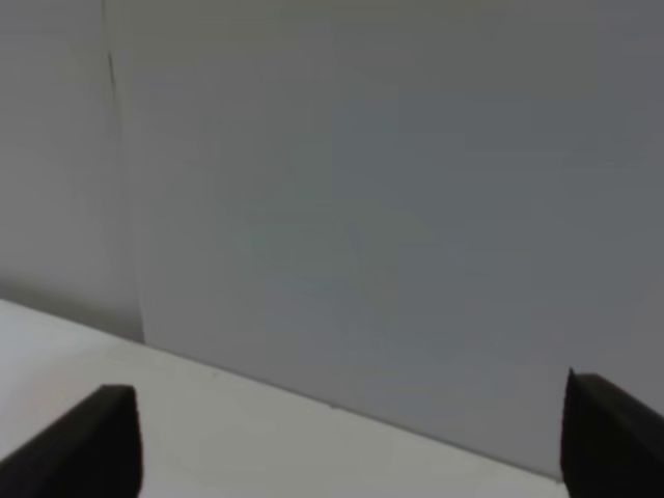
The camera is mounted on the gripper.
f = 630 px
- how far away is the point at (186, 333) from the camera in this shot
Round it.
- It's 45 cm away.
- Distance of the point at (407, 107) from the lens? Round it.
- Around 31 cm.
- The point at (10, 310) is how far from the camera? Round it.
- Roughly 46 cm.
